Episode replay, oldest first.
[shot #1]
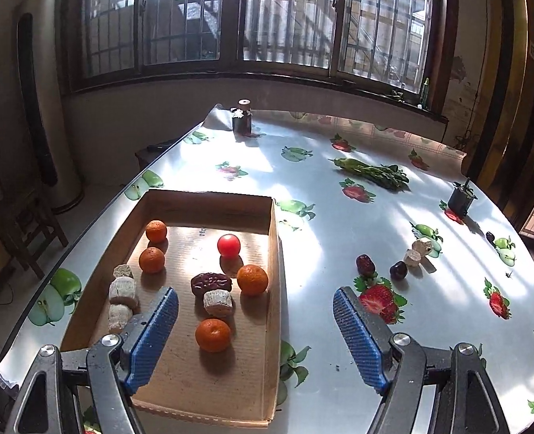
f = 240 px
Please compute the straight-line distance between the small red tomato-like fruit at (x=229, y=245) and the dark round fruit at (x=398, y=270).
23.0 centimeters
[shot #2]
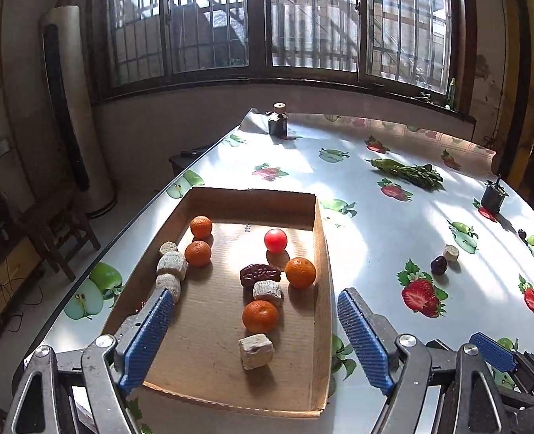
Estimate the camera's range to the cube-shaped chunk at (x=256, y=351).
18.0 centimeters
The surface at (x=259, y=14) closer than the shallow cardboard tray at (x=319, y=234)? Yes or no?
no
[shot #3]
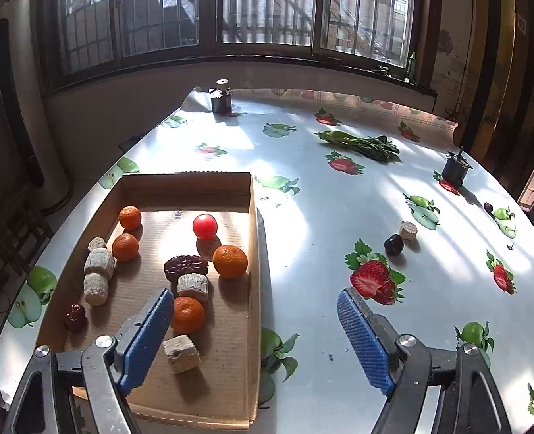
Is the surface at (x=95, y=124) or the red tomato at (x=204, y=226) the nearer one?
the red tomato at (x=204, y=226)
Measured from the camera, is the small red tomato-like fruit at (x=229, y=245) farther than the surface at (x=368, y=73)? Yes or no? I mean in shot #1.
no
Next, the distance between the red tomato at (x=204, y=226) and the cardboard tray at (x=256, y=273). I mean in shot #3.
8.5 centimeters
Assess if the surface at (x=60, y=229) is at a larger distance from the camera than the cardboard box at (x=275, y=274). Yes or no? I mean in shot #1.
yes
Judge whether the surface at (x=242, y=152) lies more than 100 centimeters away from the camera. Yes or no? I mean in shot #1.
no
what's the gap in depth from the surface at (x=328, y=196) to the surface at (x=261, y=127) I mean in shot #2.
29.3 centimeters
